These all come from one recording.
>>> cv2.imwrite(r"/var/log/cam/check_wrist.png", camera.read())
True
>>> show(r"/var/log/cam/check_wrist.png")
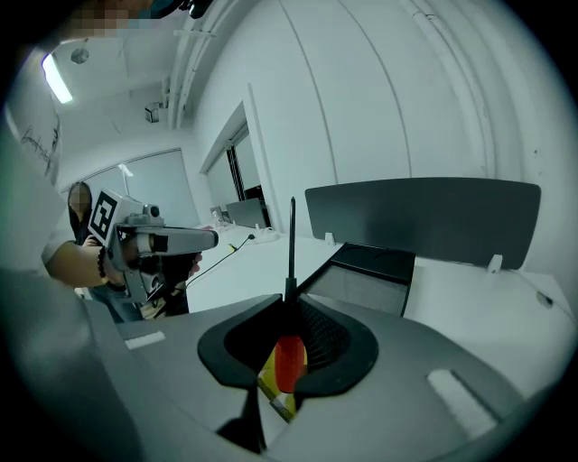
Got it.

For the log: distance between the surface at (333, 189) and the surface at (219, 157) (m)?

around 1.912 metres

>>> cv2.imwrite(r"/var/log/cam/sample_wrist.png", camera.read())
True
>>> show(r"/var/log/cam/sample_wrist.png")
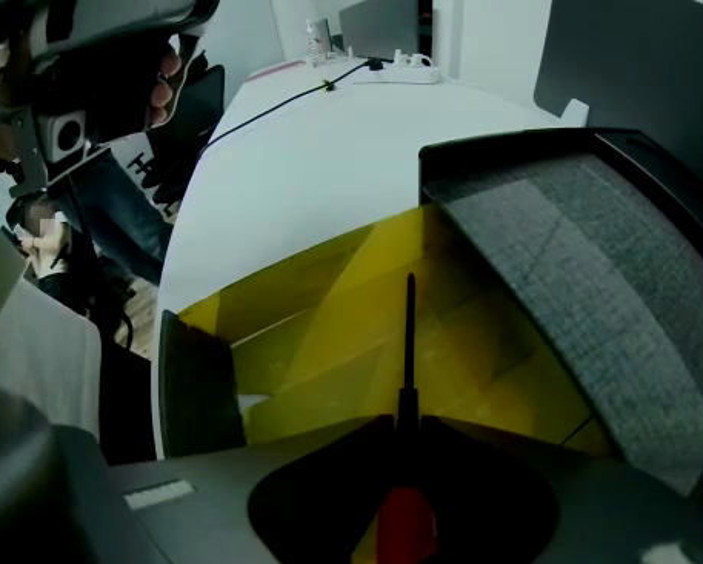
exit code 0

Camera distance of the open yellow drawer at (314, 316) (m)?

around 0.149 metres

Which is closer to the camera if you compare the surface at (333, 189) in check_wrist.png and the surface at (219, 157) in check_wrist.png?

the surface at (333, 189) in check_wrist.png

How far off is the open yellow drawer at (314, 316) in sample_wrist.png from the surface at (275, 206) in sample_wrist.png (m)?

around 0.139 metres

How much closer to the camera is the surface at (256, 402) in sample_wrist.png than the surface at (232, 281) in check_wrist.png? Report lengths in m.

0.344 metres

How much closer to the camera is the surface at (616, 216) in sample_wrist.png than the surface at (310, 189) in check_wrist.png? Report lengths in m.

0.476 metres

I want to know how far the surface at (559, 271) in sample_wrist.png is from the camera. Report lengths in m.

around 0.067 metres

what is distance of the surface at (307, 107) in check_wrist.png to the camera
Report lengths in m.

around 0.524 metres

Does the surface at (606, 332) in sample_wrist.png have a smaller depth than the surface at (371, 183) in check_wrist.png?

yep

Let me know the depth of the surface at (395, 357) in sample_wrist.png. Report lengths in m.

around 0.123 metres

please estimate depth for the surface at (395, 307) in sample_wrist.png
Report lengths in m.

around 0.139 metres

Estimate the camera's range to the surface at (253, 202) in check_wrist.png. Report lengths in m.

around 0.970 metres

